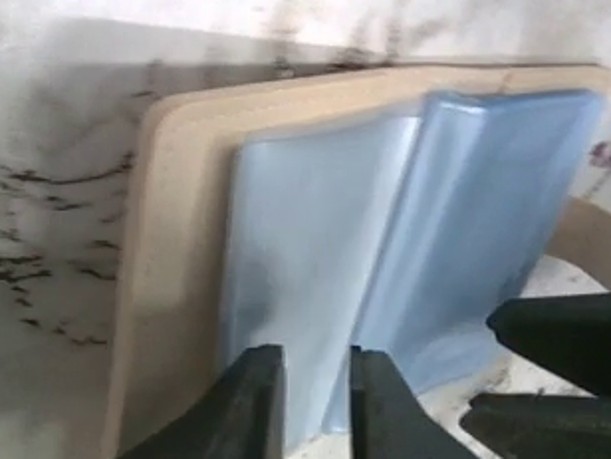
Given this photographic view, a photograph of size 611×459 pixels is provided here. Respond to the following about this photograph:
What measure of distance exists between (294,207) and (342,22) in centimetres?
3.4

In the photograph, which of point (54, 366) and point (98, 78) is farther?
point (54, 366)

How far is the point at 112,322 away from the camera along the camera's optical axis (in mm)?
140

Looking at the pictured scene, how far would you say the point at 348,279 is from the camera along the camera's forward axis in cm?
17.2

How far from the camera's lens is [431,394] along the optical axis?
0.26 m

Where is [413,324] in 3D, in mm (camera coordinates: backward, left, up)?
(-200, -28, -25)

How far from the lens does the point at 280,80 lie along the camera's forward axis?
0.436 feet

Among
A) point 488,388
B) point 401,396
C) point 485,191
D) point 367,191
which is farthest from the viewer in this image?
point 488,388

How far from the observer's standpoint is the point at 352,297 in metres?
0.18

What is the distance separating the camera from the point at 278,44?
5.25 inches

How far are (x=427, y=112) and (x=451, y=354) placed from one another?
3.46 inches

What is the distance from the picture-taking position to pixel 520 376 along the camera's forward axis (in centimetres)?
30.8

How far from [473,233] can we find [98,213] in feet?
0.34

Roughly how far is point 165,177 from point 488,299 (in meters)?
0.13

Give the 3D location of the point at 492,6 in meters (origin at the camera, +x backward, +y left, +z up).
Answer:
(-0.169, -0.041, 0.048)

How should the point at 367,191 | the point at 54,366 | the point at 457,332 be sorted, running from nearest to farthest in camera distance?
the point at 54,366 → the point at 367,191 → the point at 457,332

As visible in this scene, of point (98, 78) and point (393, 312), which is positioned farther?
point (393, 312)

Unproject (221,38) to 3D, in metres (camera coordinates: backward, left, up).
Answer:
(-0.125, 0.013, 0.030)

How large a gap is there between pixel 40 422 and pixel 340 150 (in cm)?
7.4

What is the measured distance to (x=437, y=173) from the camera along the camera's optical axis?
0.17 metres

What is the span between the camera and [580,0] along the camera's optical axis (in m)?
0.19

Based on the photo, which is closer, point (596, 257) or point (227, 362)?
point (227, 362)
